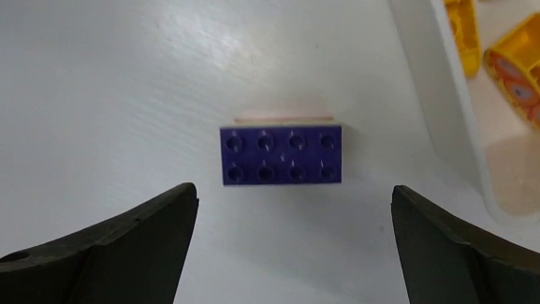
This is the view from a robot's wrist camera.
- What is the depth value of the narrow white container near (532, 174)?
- 18.5 cm
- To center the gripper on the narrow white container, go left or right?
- Right
